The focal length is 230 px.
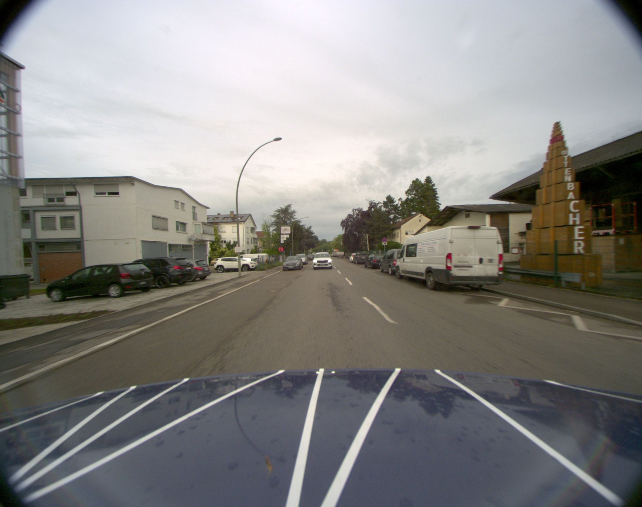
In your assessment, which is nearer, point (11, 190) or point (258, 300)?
point (258, 300)

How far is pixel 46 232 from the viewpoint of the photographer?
21.7 m

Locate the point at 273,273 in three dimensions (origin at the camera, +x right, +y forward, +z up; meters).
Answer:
(-4.24, 19.68, -1.55)

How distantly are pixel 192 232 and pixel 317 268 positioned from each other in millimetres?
19848

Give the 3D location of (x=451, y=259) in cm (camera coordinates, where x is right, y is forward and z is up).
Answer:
(464, 811, -13)

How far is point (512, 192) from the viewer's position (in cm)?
1701

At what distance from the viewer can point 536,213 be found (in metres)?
9.62

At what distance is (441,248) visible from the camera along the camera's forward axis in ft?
27.8

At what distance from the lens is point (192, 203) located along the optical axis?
104 feet

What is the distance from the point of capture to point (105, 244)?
21661mm

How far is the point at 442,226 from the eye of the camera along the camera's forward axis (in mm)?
33334

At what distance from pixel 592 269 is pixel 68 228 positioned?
122 feet

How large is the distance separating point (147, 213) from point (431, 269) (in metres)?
26.7

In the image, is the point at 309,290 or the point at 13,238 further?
the point at 13,238

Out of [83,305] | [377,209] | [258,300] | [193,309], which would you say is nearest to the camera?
[193,309]

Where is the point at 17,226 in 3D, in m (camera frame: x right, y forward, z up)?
(-16.36, 12.09, 1.58)

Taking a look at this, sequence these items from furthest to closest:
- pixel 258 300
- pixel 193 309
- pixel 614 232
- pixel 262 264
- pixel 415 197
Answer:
pixel 415 197 → pixel 262 264 → pixel 614 232 → pixel 258 300 → pixel 193 309

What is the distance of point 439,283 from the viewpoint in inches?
345

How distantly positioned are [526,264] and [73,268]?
35.2 m

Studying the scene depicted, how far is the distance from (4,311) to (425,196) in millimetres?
72015

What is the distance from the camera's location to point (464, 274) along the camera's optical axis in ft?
26.3

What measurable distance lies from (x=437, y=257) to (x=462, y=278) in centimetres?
120

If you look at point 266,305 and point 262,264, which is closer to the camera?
point 266,305
